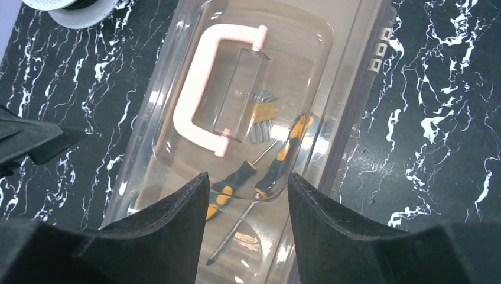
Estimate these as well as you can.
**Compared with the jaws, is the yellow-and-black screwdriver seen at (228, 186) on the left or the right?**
left

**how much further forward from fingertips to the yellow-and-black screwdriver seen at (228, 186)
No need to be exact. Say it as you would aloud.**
four centimetres

